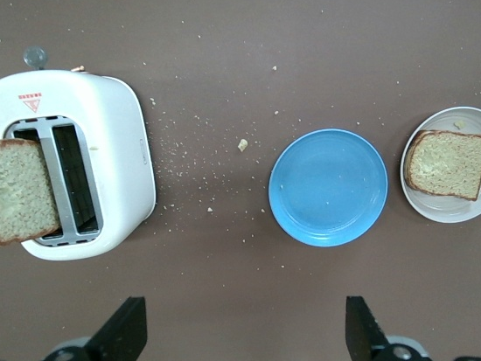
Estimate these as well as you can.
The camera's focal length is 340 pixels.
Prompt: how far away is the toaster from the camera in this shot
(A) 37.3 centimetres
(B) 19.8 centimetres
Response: A

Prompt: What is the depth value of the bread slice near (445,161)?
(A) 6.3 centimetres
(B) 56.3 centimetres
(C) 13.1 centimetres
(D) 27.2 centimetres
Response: B

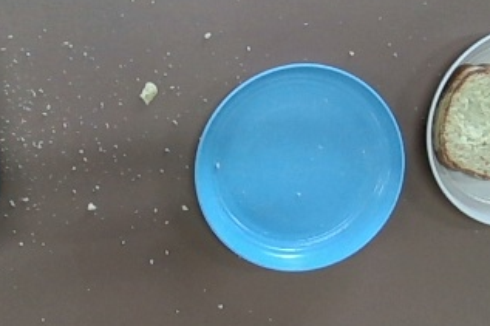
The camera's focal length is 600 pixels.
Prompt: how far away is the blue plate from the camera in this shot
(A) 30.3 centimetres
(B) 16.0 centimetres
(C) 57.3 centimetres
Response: C

